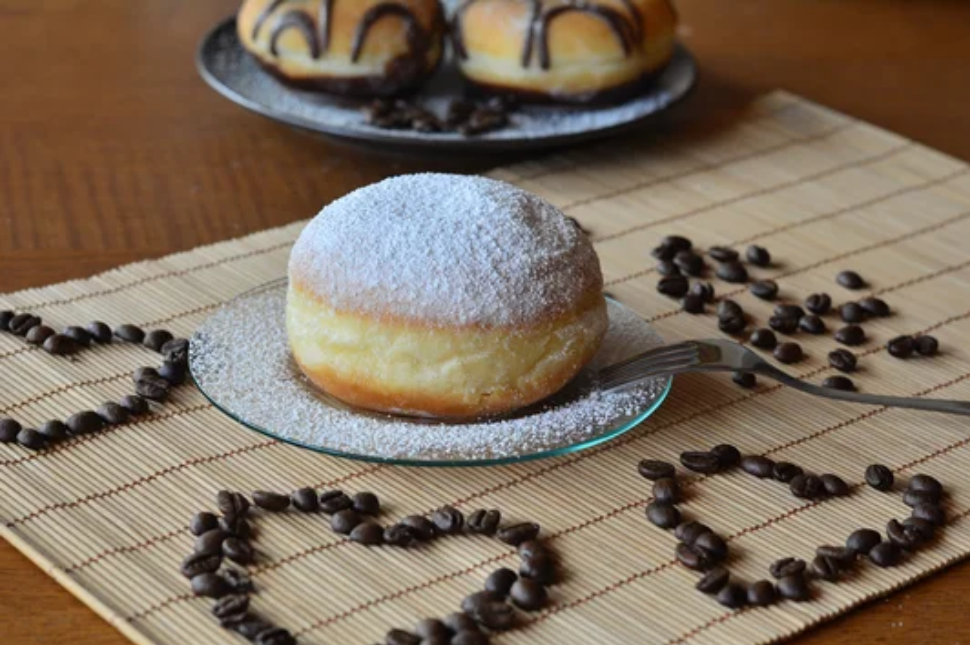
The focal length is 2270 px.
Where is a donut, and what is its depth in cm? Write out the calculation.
Position in the image: (443, 297)
Opposite edges: (287, 297), (604, 301)
Size in the image = √((604 - 287)² + (301 - 297)²) = 317 px
Physical size ≈ 9.0 cm
Depth = focal length · physical size / size in the image = 2270 · 9.0 / 317 = 64.4 cm
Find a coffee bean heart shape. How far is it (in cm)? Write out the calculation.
Position in the image: (367, 532)
Opposite edges: (185, 562), (546, 598)
Size in the image = √((546 - 185)² + (598 - 562)²) = 363 px
Physical size ≈ 9.5 cm
Depth = focal length · physical size / size in the image = 2270 · 9.5 / 363 = 59.4 cm
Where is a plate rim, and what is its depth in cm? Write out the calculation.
Position in the image: (434, 143)
Opposite edges: (201, 77), (682, 102)
Size in the image = √((682 - 201)² + (102 - 77)²) = 482 px
Physical size ≈ 17.8 cm
Depth = focal length · physical size / size in the image = 2270 · 17.8 / 482 = 83.8 cm
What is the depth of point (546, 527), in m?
0.63
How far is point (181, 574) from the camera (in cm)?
59.8
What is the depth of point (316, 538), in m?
0.62
